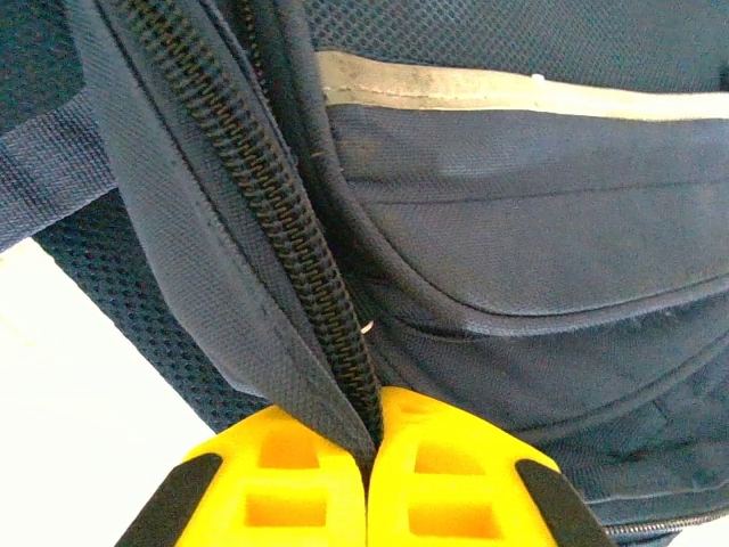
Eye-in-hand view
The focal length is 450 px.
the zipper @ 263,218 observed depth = 0.08 m.
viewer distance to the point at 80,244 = 0.11 m.
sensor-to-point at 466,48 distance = 0.15 m.
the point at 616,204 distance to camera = 0.18 m.
